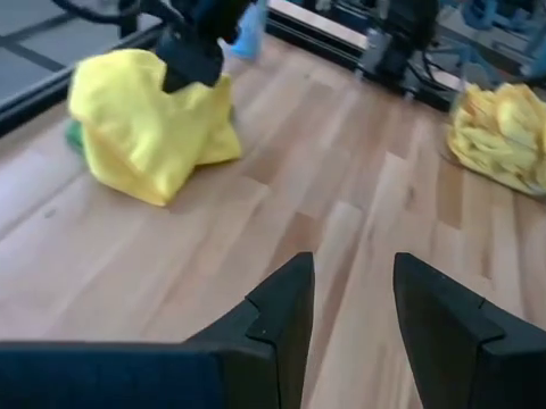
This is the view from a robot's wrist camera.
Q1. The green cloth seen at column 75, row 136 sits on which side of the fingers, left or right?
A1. Left.

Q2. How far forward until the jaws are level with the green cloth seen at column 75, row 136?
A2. 0.299 meters.

